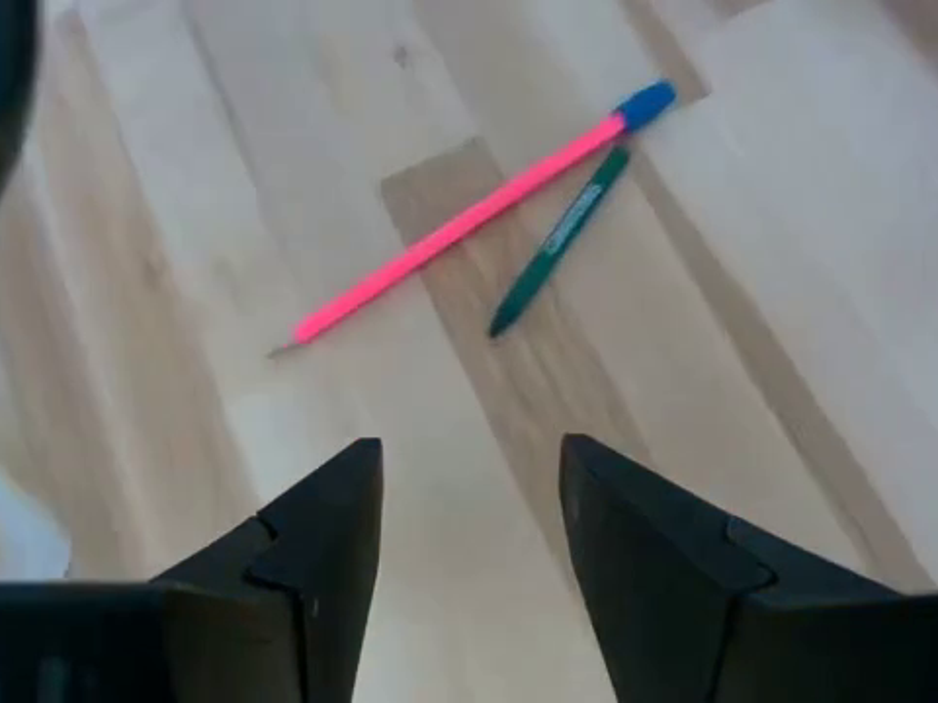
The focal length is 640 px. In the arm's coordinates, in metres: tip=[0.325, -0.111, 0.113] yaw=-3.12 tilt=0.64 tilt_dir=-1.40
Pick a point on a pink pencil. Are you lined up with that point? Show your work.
Pink pencil: pixel (464, 221)
Going straight down, the gripper lands at: (483, 505)
Offset right in the picture ≈ -0.004 m
Offset up in the picture ≈ 0.104 m
Picture right, in the arm's axes = (cos(yaw), sin(yaw)) = (cos(-3.12), sin(-3.12)) = (-1.000, -0.022)
Picture up, in the arm's axes = (-sin(yaw), cos(yaw)) = (0.022, -1.000)
Move = offset right × picture right + offset up × picture up = -0.004 × (-1.000, -0.022) + 0.104 × (0.022, -1.000) = (0.006, -0.104) m
Target = tip + move = (0.325, -0.111) + (0.006, -0.104) = (0.331, -0.215) m
Length of the move = √(0.006² + (-0.104)²) = 0.104 m
Lined up (within 0.02 m)? 0.104 ≥ 0.02, so no
